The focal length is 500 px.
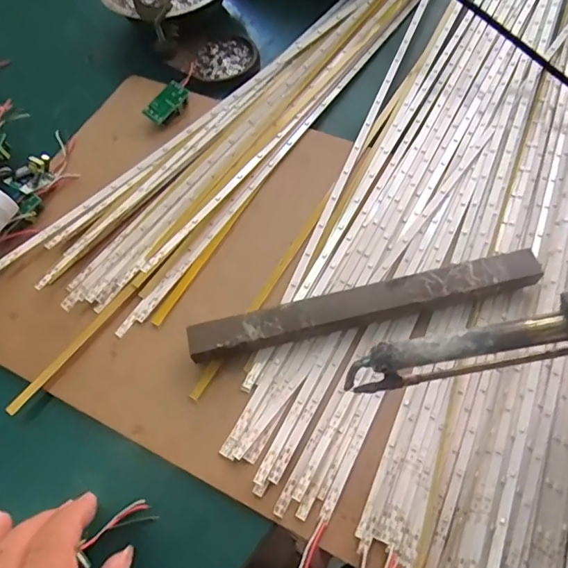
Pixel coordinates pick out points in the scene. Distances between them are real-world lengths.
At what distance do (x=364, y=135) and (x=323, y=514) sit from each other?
0.268 meters

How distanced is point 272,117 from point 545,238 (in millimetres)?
222

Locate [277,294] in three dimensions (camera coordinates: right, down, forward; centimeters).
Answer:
(-0.4, 0.7, 32.8)

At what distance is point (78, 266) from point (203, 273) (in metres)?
0.090

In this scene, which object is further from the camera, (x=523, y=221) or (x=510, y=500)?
(x=523, y=221)

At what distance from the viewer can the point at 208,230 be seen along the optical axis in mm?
355

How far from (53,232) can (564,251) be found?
13.82 inches

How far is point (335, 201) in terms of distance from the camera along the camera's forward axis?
0.355 m

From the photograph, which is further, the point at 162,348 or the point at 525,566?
the point at 162,348

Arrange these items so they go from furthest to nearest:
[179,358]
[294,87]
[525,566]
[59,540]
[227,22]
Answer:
[227,22] → [294,87] → [179,358] → [525,566] → [59,540]

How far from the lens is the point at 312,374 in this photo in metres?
0.298

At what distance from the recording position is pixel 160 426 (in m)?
0.292

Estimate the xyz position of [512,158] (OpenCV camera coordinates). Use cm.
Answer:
(16.7, -9.2, 36.2)

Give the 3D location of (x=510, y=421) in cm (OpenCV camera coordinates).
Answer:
(12.8, 7.8, 28.1)

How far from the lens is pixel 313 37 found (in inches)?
17.04

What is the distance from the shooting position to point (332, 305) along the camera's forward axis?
11.80 inches

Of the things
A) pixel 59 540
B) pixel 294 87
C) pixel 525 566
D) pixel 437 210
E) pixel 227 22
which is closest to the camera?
pixel 59 540

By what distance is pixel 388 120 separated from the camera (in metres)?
0.390

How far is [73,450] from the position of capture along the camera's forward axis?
0.970 feet

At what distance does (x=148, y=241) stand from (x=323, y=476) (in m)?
0.196

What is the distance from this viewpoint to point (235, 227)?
35.9cm

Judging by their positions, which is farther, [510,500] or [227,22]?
[227,22]

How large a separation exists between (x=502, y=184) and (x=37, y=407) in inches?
13.55
